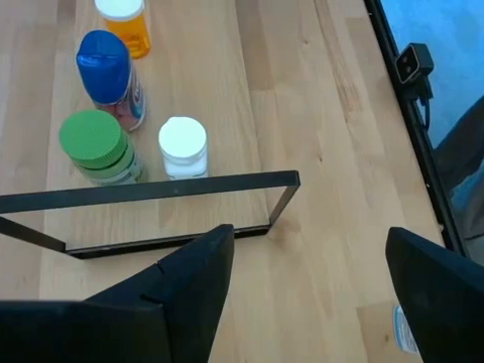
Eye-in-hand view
From the wrist camera's view, toward which side should the ribbed cap seen at x=94, y=140 be moved to get in line with the gripper?
right
Judging by the photo, are the gripper fingertips left of the blue-capped bottle seen at x=105, y=66 or right of it?
right
To reach the ribbed cap seen at x=94, y=140, which vertical direction in the picture must the blue-capped bottle seen at x=105, y=66 travel?
down
Looking at this image, if the gripper moves 30 centimeters forward, will the fingertips travel beyond the ribbed cap seen at x=94, y=140? (yes/no)
yes
